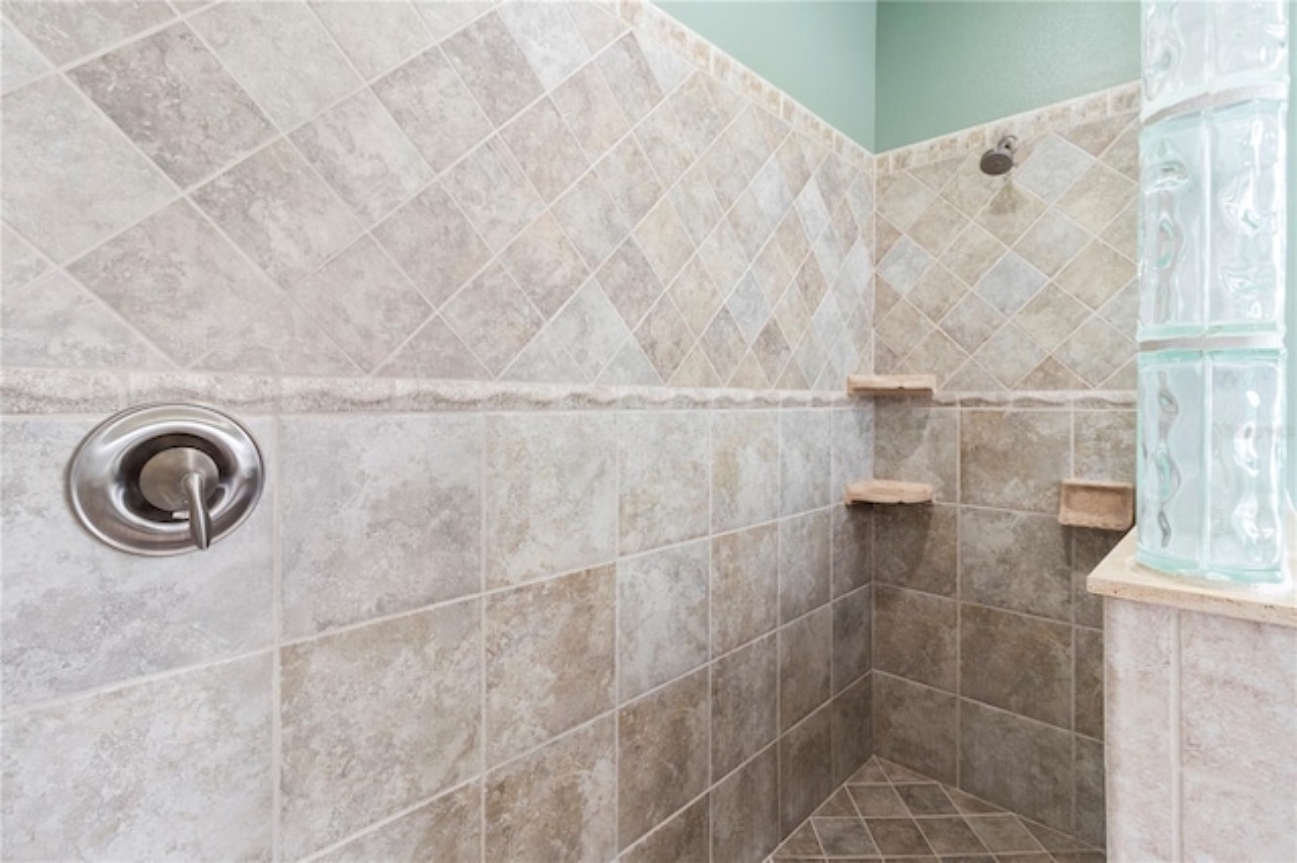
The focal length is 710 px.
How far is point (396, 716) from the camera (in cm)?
83.2
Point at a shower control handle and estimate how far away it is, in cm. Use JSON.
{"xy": [183, 487], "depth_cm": 67.9}
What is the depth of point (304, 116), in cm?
76.7
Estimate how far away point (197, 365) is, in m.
0.712
